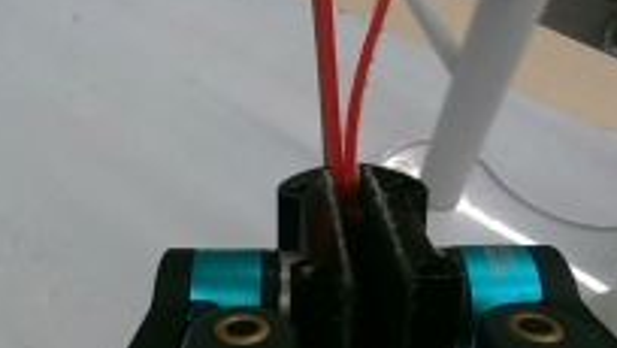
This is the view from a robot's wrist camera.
the point at (125, 1) distance from viewpoint	37.1 cm
the point at (131, 183) or the point at (597, 86) farther away	The point at (597, 86)
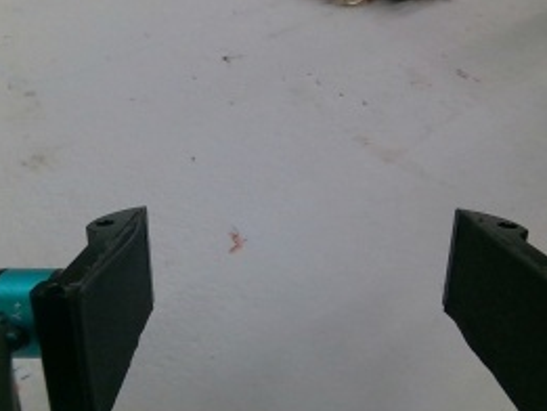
the point at (501, 271) distance from viewpoint	8.6 cm
the point at (288, 110) or the point at (430, 258) farther away	The point at (288, 110)
